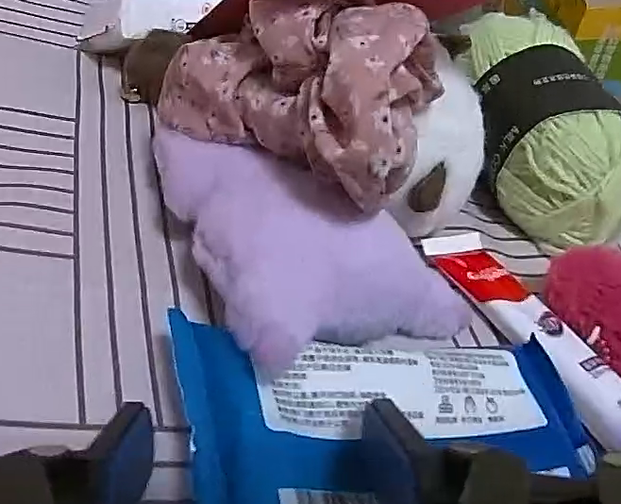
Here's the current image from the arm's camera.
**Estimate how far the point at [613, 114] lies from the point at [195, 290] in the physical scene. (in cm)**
Approximately 19.5 cm.

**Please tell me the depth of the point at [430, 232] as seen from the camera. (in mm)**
That's 262 mm.

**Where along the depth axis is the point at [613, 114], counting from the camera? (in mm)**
The depth is 283 mm.

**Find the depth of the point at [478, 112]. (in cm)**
The camera is 25.3 cm from the point at [478, 112].

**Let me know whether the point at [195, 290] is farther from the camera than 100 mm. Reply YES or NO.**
YES

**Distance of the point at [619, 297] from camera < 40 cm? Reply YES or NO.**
YES

